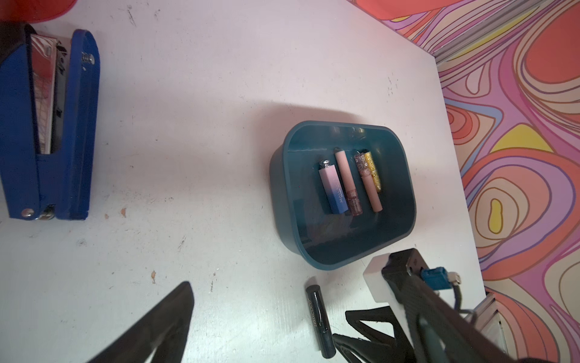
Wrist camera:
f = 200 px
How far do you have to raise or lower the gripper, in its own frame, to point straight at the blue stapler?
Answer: 2.5 centimetres up
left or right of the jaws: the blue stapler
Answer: left
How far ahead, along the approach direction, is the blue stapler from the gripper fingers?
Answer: 7.5 centimetres
